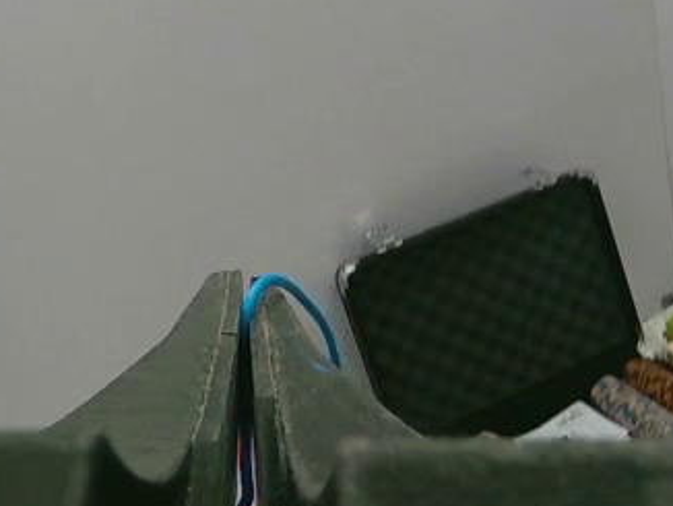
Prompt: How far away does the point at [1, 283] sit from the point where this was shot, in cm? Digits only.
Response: 66.1

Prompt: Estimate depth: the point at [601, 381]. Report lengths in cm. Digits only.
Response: 87.3

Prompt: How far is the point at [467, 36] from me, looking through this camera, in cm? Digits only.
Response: 82.3

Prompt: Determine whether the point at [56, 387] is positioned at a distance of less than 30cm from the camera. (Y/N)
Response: N.

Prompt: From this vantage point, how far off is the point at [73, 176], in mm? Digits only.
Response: 669

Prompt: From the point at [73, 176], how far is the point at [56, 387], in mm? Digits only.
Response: 189

